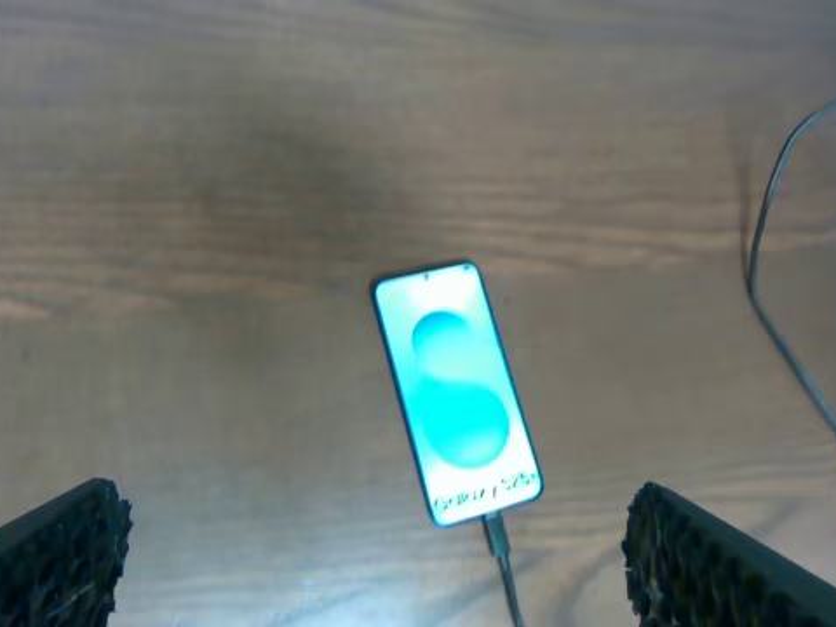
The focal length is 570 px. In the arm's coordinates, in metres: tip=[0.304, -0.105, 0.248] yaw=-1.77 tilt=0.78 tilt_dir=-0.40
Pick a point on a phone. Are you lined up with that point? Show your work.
Phone: pixel (460, 406)
Going straight down, the gripper lands at: (294, 495)
Offset right in the image ~ 0.100 m
Offset up in the image ~ 0.055 m
Image right, in the arm's axes = (cos(yaw), sin(yaw)) = (cos(-1.77), sin(-1.77)) = (-0.198, -0.980)
Image up, in the arm's axes = (-sin(yaw), cos(yaw)) = (0.980, -0.198)
Move = offset right * image right + offset up * image up = 0.100 * (-0.198, -0.980) + 0.055 * (0.980, -0.198) = (0.034, -0.109) m
Goal = tip + move = (0.304, -0.105) + (0.034, -0.109) = (0.338, -0.214) m
Distance to move = sqrt(0.034**2 + (-0.109)**2) = 0.114 m
Lined up (within 0.02 m)? 0.114 >= 0.02, so no
